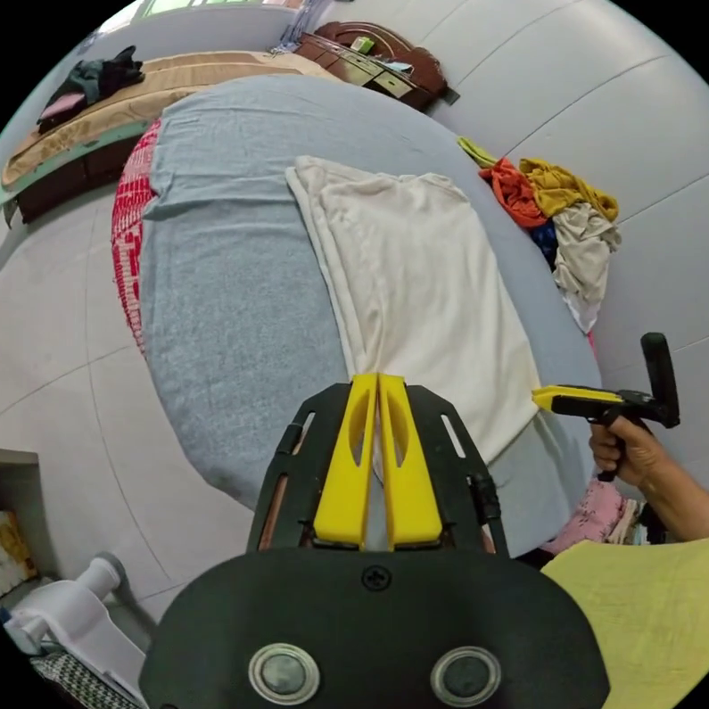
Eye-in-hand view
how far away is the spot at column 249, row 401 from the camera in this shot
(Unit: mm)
194 mm
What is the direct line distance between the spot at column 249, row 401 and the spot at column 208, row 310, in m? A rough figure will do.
0.09 m
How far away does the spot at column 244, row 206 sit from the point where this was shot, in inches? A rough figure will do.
10 in
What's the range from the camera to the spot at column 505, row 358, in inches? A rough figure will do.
14 in
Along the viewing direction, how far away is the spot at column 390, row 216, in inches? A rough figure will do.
13 in
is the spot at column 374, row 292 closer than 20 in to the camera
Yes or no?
yes
